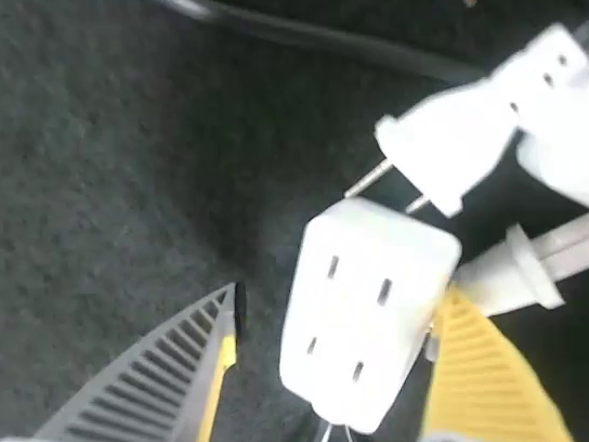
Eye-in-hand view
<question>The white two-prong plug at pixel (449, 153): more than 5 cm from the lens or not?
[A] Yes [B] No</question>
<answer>A</answer>
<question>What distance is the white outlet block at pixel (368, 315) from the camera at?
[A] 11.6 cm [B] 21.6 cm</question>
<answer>A</answer>
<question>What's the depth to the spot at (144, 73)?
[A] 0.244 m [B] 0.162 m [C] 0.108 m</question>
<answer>C</answer>
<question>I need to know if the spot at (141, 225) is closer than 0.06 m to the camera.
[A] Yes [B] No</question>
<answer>B</answer>
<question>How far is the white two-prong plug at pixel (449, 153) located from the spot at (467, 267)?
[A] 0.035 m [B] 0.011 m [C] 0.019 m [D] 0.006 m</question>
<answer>A</answer>
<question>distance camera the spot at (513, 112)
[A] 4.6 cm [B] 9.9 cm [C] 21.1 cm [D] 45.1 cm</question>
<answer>B</answer>
